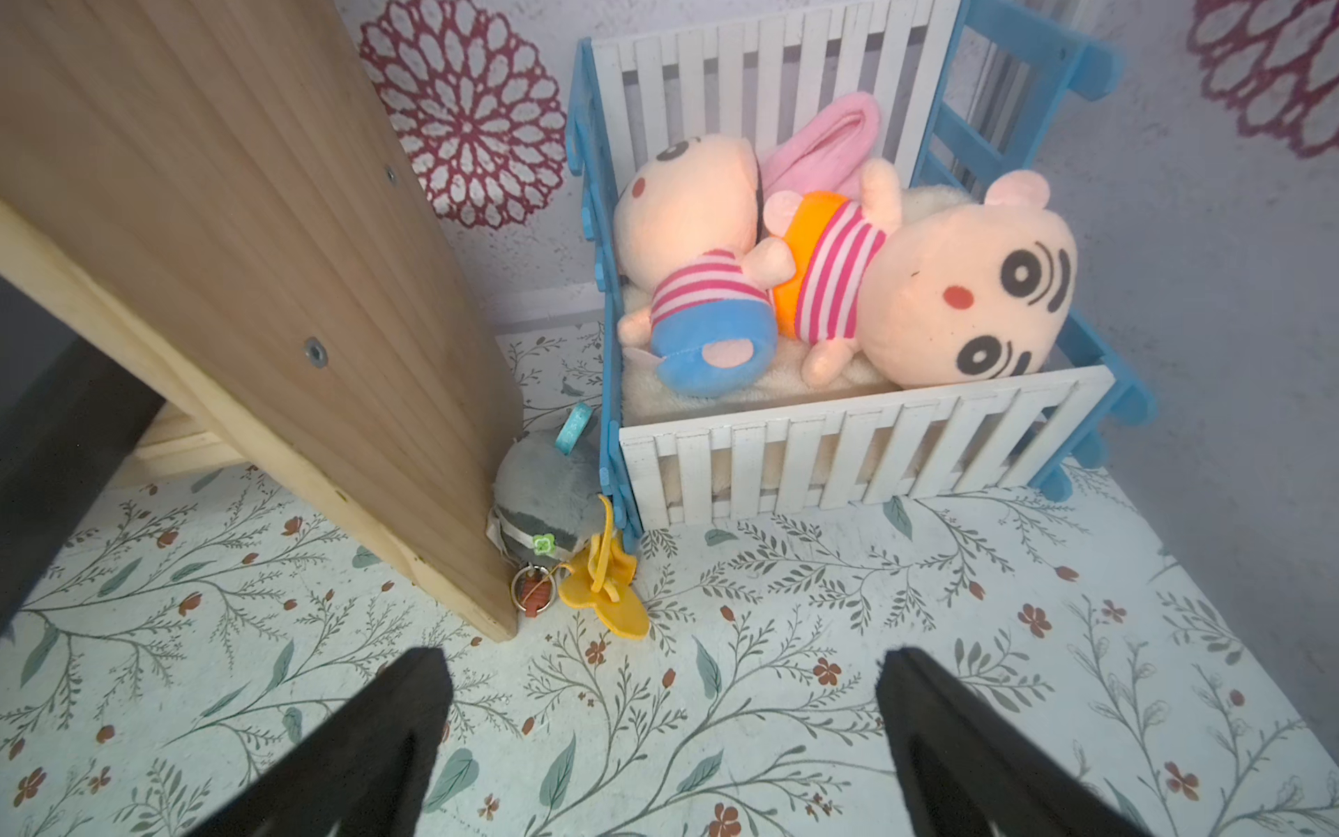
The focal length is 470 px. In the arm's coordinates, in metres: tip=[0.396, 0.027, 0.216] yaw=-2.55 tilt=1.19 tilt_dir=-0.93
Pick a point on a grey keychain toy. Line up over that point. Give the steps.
Grey keychain toy: at (542, 501)
Spot straight below the gripper: (705, 784)
Error right in the picture ~ -0.085 m
Error up in the picture ~ 0.117 m
Picture right, in the arm's axes = (cos(yaw), sin(yaw)) = (cos(-2.55), sin(-2.55)) = (-0.830, -0.558)
Picture up, in the arm's axes = (-sin(yaw), cos(yaw)) = (0.558, -0.830)
Move = error right * picture right + error up * picture up = -0.085 * (-0.830, -0.558) + 0.117 * (0.558, -0.830) = (0.136, -0.050) m
Target = tip + move = (0.396, 0.027) + (0.136, -0.050) = (0.532, -0.023) m
Distance to move = sqrt(0.136**2 + (-0.050)**2) = 0.145 m
Lined up before the move (within 0.02 m)? 0.145 >= 0.02, so no
